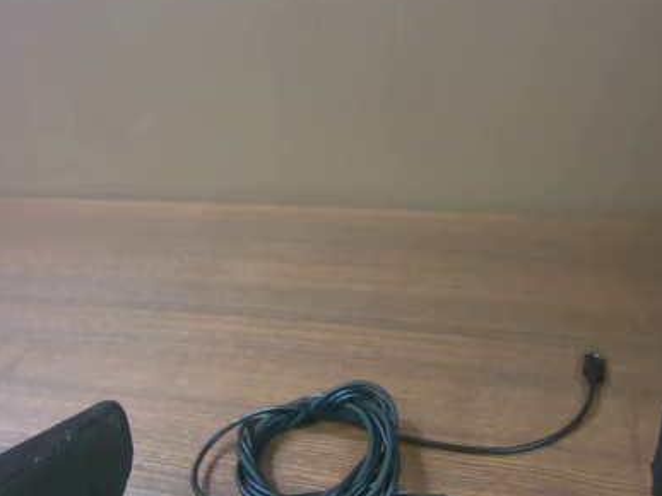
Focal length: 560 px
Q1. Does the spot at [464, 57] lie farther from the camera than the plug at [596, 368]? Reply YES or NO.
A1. YES.

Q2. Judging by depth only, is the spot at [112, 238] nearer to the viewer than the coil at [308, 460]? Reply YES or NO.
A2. NO.

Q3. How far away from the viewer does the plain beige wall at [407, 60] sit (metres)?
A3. ~0.569 m.

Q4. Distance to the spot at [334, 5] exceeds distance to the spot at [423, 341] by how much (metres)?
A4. ~0.150 m.

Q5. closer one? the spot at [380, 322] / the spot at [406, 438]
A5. The spot at [406, 438].

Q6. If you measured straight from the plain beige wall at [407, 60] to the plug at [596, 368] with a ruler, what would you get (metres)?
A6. ~0.362 m.

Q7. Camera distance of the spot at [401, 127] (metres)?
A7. ~0.605 m.

